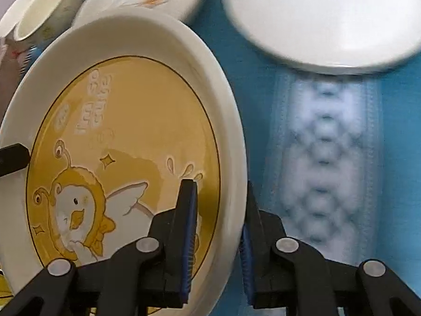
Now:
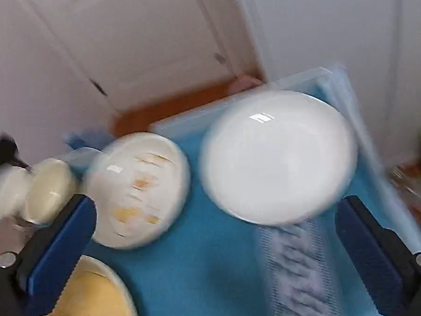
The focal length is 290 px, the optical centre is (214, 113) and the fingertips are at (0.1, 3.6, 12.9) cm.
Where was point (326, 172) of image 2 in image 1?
[396, 27]
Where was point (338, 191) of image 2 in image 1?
[411, 53]
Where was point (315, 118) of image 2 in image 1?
out of view
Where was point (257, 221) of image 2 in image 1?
[284, 55]
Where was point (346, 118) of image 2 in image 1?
out of view
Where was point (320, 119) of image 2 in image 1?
out of view
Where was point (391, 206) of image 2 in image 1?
out of view
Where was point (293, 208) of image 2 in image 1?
[340, 56]
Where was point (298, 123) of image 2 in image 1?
out of view
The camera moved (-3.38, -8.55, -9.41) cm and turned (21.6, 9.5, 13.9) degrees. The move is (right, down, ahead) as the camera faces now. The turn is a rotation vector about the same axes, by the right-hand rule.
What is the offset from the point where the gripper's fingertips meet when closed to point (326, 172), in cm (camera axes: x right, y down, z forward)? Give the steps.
Match in image 1: (396, 27)
Lens distortion: too large to triangulate
Estimated depth: about 30.5 cm
Right of the camera: about 12.6 cm
Down from the camera: about 6.7 cm
Offset = (right, down, depth) - fingertips = (12.6, 6.7, 30.5) - (0.1, 3.6, 12.9) = (12.5, 3.1, 17.6) cm
Would the fingertips close on that exact spot? no
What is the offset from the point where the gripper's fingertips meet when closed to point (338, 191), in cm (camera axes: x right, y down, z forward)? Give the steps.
Match in image 1: (411, 53)
Lens distortion: too large to triangulate
Estimated depth: about 28.4 cm
Right of the camera: about 13.4 cm
Down from the camera: about 8.5 cm
Offset = (right, down, depth) - fingertips = (13.4, 8.5, 28.4) - (0.1, 3.6, 12.9) = (13.3, 4.9, 15.5) cm
Would the fingertips close on that exact spot? no
